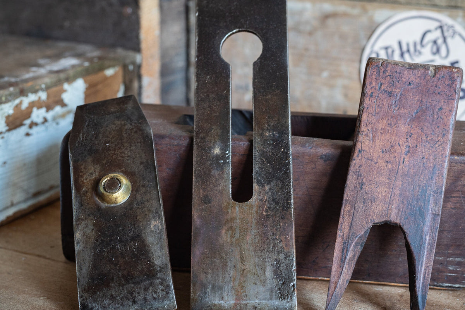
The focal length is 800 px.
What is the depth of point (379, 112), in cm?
36.5
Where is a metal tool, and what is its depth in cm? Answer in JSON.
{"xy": [263, 221], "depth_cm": 36.4}
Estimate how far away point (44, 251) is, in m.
0.421
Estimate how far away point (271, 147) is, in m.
0.374
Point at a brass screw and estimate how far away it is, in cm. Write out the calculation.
Location: (114, 189)
Edges: (98, 195), (129, 181)
Size in the image = sqrt((129 - 98)**2 + (195 - 181)**2) = 34 px
Real size ~ 1.6 cm
Depth = focal length * real size / size in the image = 800 * 1.6 / 34 = 37.6 cm
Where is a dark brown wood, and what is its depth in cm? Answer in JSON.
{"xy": [326, 195], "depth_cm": 38.5}
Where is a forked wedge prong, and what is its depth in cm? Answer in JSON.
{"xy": [398, 170], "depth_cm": 36.2}
